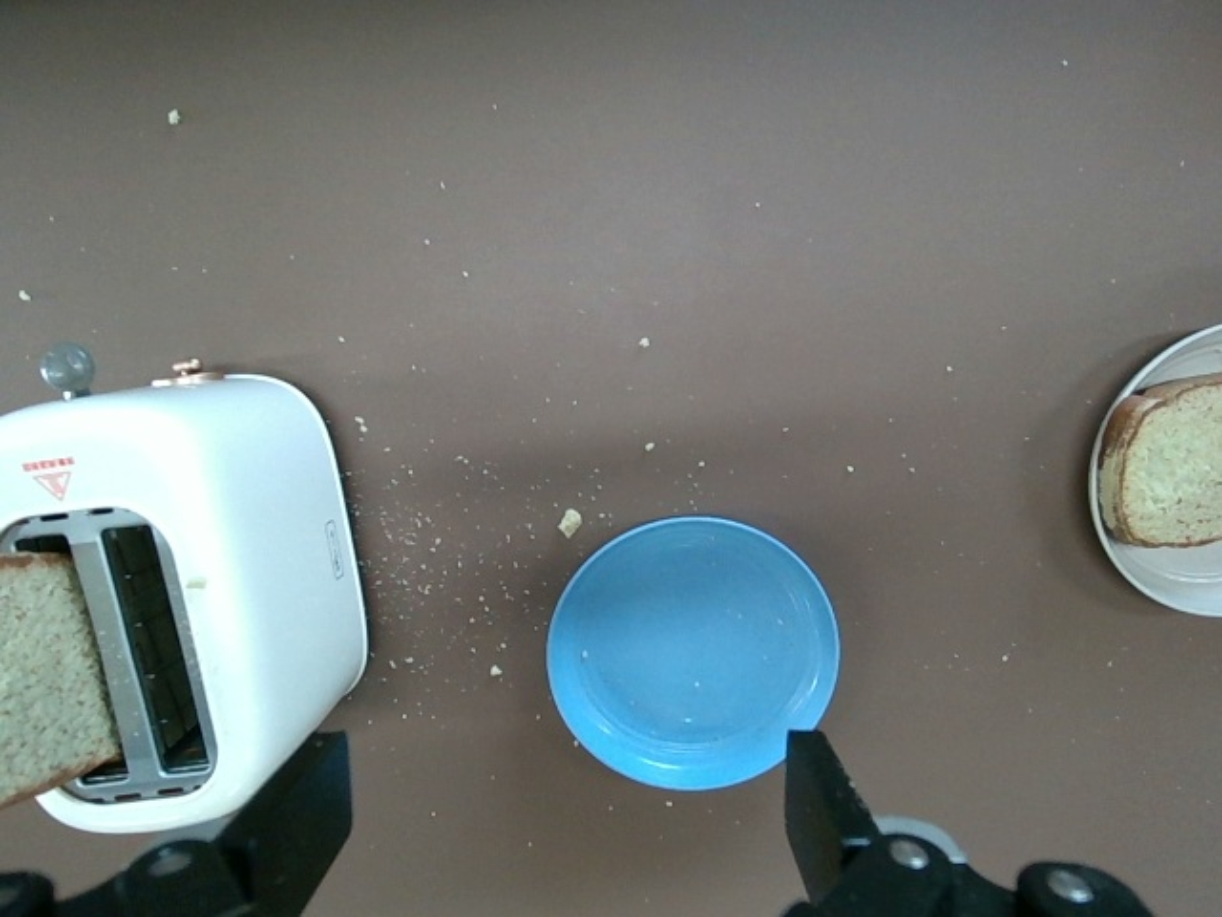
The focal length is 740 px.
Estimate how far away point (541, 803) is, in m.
0.550
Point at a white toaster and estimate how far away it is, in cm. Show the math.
Location: (247, 497)
Endpoints: (153, 385), (219, 816)
Size in pixels = √((219 - 153)² + (816 - 385)²) = 436 px
Actual size ≈ 22.2 cm
Depth = focal length × actual size / size in pixels = 740 × 22.2 / 436 = 37.7 cm
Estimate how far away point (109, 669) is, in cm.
36.2
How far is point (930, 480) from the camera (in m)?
0.504
